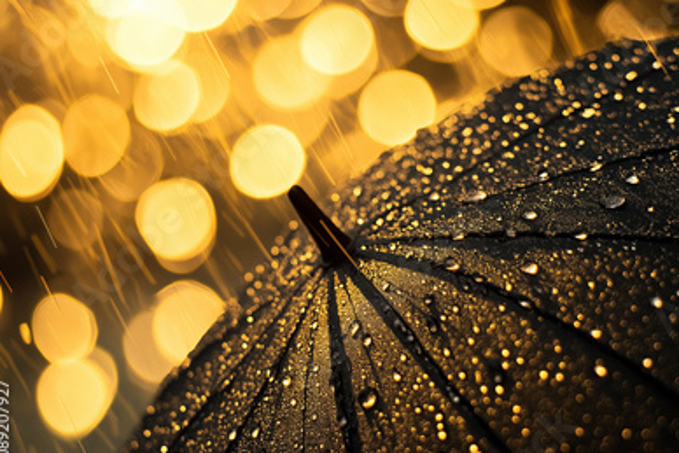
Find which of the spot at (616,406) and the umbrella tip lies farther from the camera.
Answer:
the umbrella tip
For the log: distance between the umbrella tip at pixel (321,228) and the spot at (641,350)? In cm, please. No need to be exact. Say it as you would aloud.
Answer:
twenty centimetres
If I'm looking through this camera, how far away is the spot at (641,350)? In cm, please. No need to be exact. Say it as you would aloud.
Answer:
forty centimetres
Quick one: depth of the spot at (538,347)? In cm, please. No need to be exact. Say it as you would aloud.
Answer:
forty-one centimetres
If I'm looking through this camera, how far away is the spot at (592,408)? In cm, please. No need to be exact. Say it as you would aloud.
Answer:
thirty-nine centimetres
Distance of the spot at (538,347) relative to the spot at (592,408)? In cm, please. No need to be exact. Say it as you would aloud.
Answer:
four centimetres
